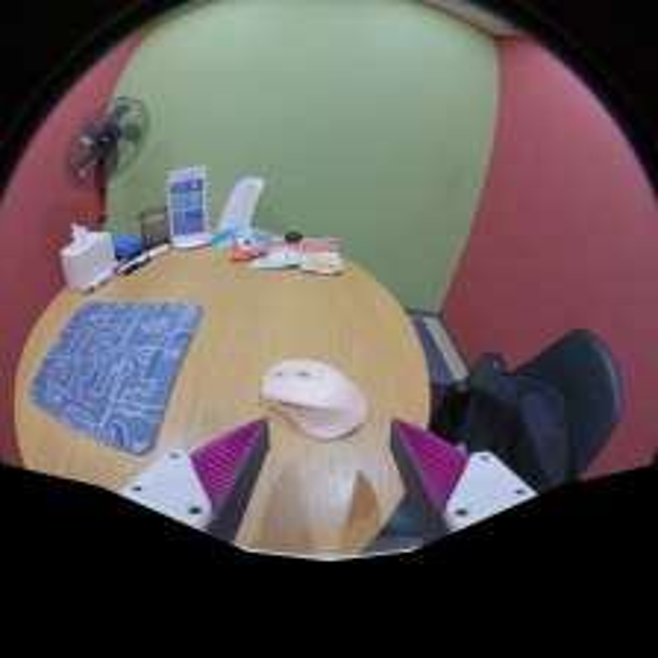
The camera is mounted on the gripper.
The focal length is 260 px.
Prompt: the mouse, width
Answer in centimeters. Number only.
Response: 7

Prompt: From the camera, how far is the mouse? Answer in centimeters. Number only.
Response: 24

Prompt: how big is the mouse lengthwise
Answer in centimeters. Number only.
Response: 11

